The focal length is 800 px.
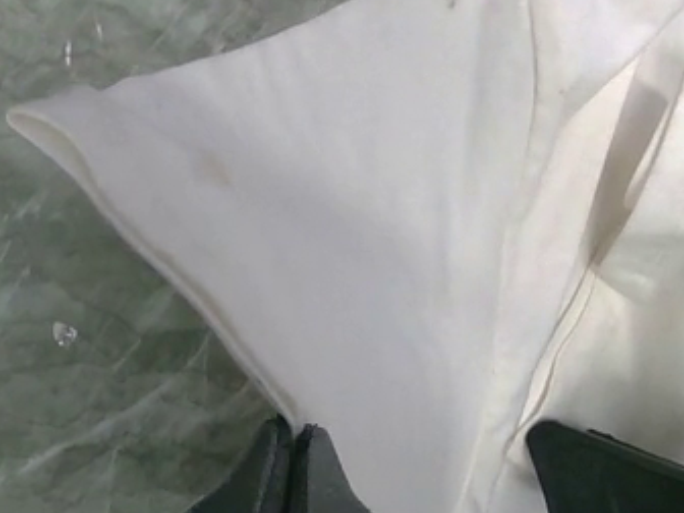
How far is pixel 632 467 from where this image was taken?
26.4 centimetres

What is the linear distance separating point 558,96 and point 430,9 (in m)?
0.052

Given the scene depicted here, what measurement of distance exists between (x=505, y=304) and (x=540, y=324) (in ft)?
0.061

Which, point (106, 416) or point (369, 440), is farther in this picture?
point (369, 440)

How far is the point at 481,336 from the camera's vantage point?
27.6 cm

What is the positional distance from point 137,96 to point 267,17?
4.5 cm

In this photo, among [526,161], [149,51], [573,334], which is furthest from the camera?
[573,334]

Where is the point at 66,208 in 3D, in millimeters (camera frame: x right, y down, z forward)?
(-75, -13, 219)

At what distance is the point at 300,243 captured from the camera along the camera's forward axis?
24.7cm

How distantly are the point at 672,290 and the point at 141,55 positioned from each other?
19.5 cm

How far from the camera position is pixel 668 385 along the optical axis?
0.300 metres

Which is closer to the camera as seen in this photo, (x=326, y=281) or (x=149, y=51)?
(x=149, y=51)

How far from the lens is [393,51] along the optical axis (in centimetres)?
25.3

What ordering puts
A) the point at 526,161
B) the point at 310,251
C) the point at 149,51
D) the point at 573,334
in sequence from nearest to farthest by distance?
the point at 149,51 < the point at 310,251 < the point at 526,161 < the point at 573,334

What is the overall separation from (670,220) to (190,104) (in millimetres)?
158

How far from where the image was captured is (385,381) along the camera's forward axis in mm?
262

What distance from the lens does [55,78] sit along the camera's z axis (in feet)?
0.701

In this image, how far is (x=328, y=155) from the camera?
24.8 cm

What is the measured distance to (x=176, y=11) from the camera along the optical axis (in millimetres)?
225

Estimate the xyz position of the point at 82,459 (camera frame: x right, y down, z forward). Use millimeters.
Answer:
(-77, 60, 231)

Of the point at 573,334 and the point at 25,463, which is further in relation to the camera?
the point at 573,334

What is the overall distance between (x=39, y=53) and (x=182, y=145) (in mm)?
43

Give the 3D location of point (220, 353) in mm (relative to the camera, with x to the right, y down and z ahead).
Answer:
(-38, 30, 246)
